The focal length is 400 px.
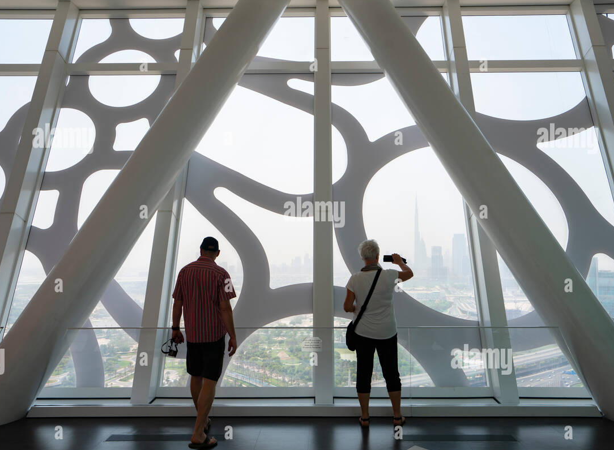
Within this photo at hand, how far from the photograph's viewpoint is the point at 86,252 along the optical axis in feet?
14.1

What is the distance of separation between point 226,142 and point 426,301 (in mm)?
3972

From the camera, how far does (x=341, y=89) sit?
6.75m

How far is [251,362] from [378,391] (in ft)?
4.85

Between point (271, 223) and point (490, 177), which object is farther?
point (271, 223)

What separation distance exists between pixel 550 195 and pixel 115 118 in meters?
6.98

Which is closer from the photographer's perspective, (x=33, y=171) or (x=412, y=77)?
(x=412, y=77)

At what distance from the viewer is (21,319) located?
13.7 ft

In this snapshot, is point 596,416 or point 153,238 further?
point 153,238

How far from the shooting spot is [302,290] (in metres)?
5.91

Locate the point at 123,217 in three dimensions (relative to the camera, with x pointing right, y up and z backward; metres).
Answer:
(-1.99, 0.08, -4.43)

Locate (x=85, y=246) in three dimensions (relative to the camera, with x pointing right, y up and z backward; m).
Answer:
(-2.34, -0.23, -4.32)

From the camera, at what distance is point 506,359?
454cm

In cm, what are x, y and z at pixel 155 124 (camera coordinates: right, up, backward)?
(-176, 116, -477)

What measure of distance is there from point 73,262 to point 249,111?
3.67m

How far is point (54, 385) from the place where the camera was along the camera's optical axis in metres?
4.55

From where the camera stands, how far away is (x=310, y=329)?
4.75 meters

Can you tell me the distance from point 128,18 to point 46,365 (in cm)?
587

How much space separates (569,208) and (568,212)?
0.22ft

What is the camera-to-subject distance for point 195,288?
3.72 m

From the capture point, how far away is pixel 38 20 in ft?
23.8
